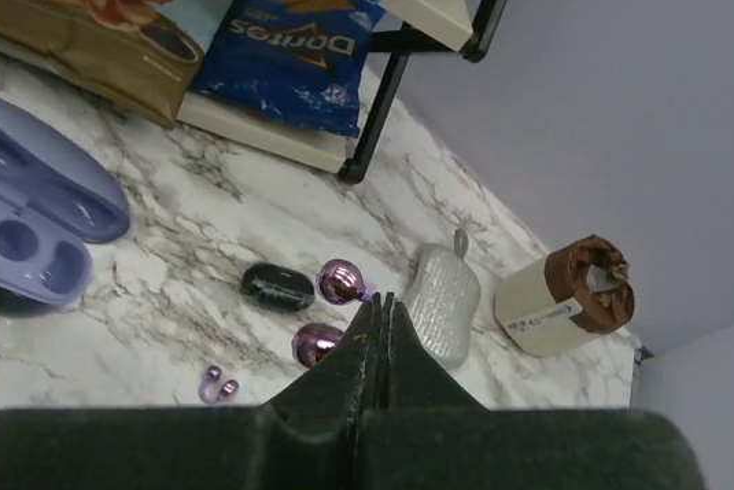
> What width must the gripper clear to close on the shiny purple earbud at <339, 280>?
0.5 inches
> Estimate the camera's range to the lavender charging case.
6.5 inches
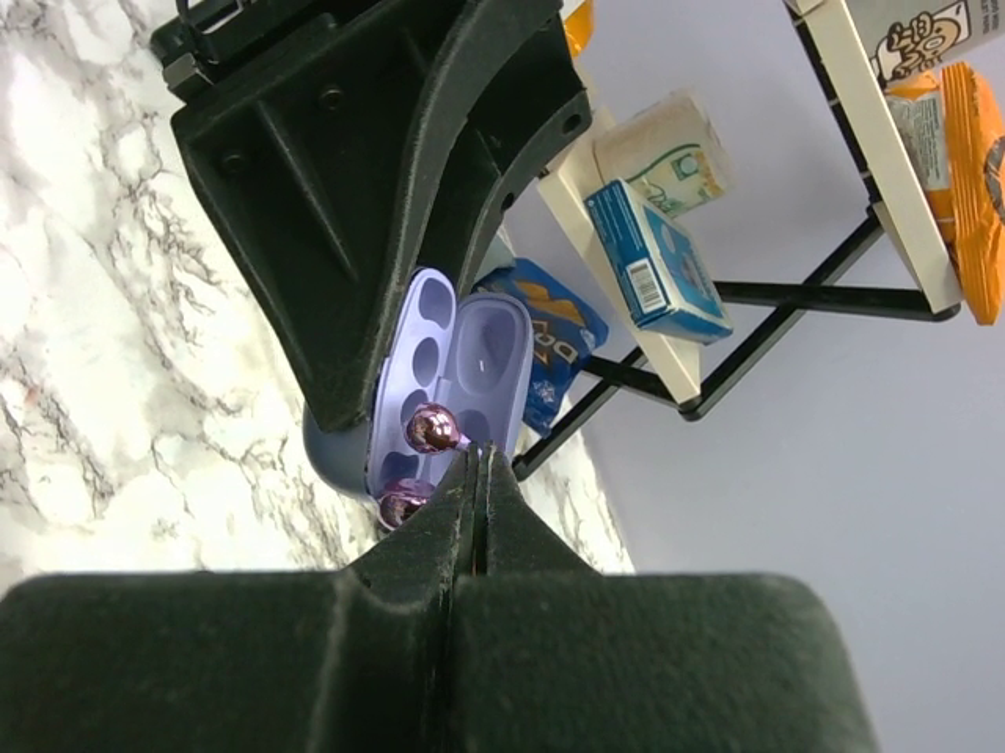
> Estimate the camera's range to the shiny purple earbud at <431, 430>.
5.8 inches
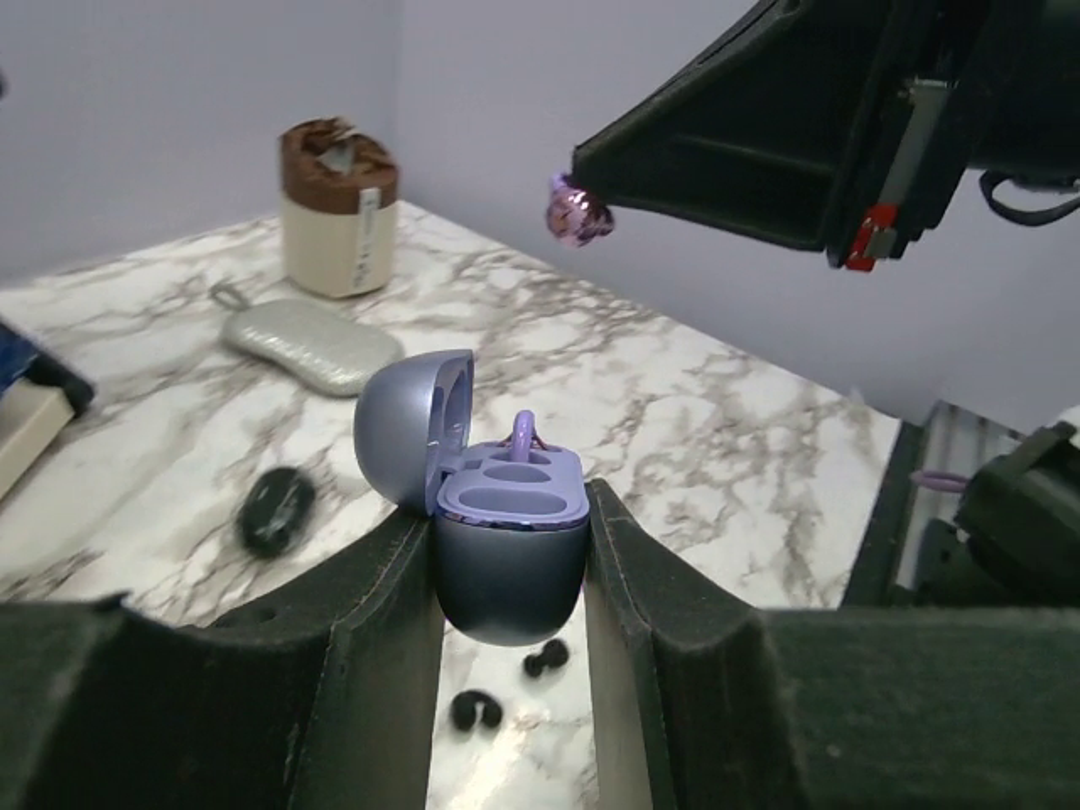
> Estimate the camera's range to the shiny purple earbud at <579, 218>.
8.0 inches
